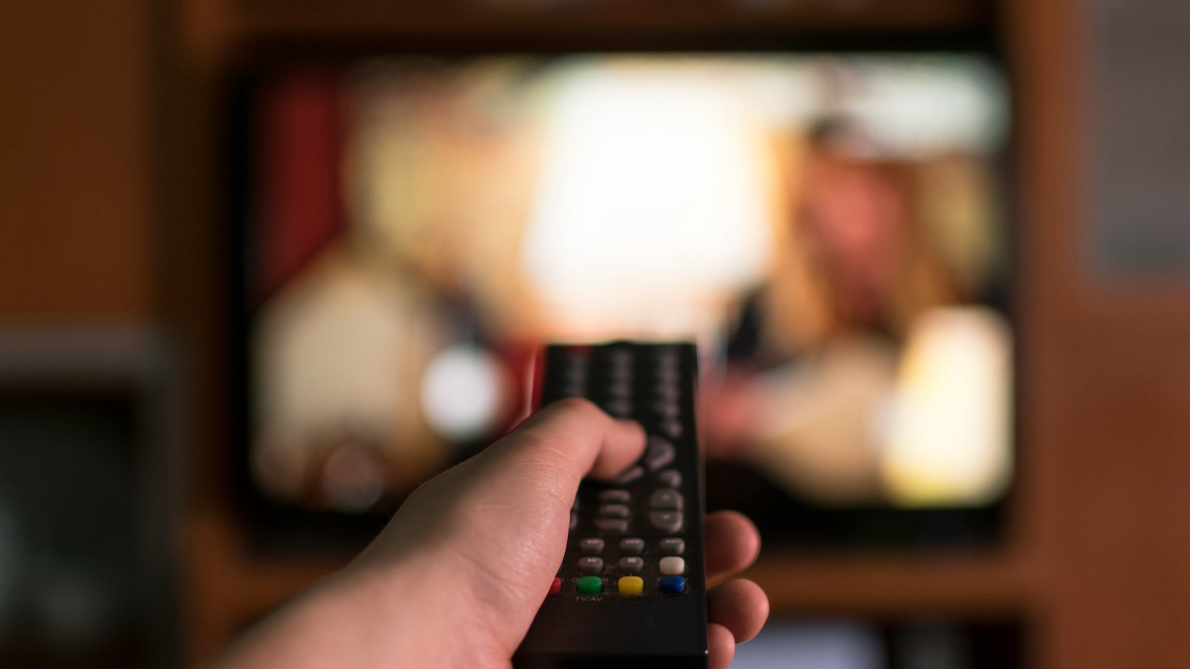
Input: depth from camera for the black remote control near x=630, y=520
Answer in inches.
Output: 14.6
